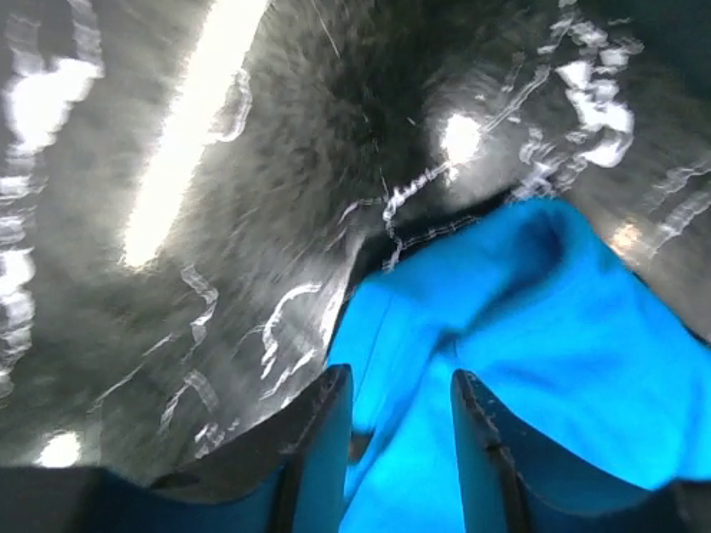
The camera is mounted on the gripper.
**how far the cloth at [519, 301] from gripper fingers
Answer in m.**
0.045 m.

